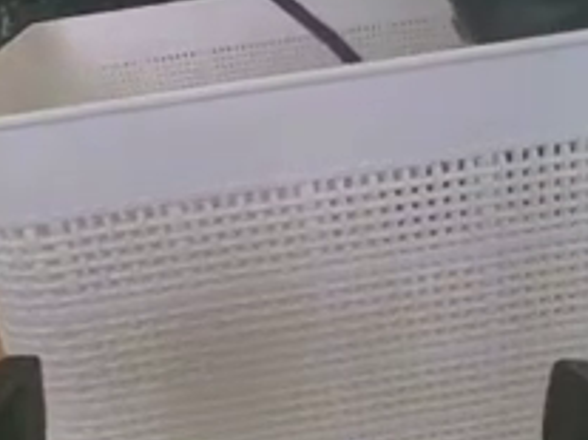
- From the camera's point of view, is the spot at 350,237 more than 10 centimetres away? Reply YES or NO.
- YES.
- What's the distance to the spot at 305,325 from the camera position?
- 23.0 centimetres.
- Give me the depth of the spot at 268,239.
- 21.9 centimetres.
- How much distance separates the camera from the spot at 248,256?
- 22.0 centimetres.
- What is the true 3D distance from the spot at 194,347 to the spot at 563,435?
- 13.6 centimetres.
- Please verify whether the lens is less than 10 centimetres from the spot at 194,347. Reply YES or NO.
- NO.
